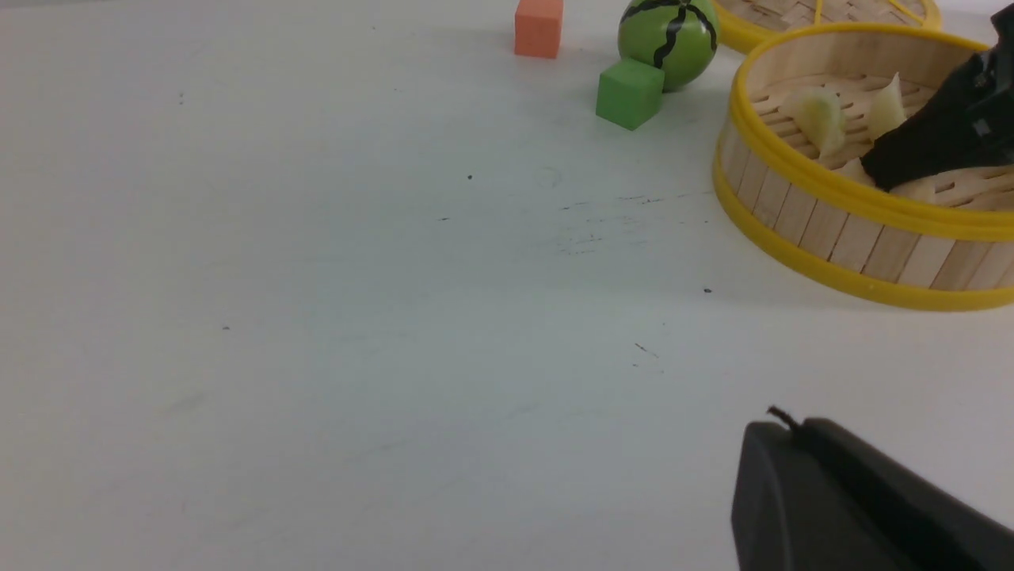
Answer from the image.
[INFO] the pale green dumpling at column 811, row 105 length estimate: 48 millimetres
